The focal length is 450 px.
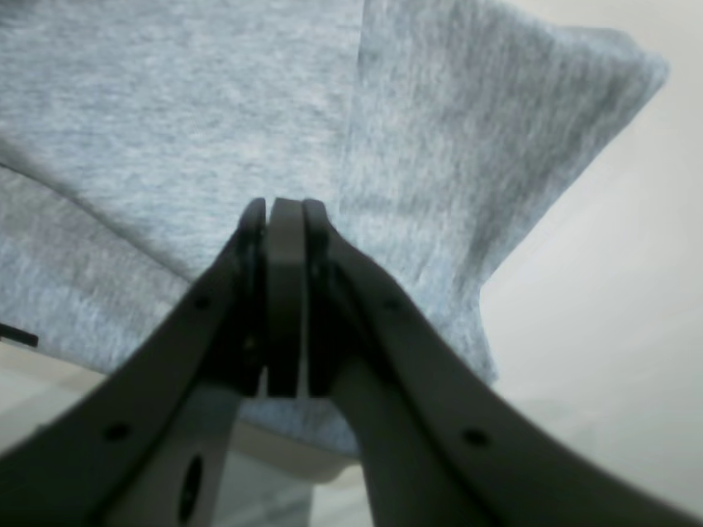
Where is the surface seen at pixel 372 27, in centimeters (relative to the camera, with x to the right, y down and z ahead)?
(0.7, -9.4, 18.4)

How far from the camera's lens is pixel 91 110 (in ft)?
0.536

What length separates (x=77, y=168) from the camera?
16.1cm

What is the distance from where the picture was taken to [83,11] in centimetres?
16.5

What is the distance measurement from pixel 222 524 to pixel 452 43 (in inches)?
9.26

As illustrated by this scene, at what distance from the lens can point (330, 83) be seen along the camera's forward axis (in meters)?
0.183

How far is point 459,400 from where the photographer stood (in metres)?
0.065

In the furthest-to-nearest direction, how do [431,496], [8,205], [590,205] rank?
[590,205], [8,205], [431,496]

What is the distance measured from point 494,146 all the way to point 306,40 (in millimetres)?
86

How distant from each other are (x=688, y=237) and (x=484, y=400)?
9.01 inches

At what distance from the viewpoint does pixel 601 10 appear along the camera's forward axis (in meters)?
0.218

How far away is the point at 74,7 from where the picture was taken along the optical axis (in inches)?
6.47

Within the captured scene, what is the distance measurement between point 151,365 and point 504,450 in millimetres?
49

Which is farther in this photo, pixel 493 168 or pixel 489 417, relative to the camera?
pixel 493 168

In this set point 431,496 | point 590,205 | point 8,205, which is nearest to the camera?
point 431,496

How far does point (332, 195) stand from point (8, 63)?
0.134 metres

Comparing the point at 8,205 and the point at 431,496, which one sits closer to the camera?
the point at 431,496

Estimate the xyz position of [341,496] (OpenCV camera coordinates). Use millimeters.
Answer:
(-5, 114, 219)

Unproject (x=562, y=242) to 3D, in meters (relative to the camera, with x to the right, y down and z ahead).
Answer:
(0.098, -0.010, 0.228)

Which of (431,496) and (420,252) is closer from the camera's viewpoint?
(431,496)

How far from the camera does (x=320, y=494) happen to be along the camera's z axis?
0.216 m

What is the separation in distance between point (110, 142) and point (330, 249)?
11.8 centimetres

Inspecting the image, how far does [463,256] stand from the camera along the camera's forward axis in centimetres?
19.1
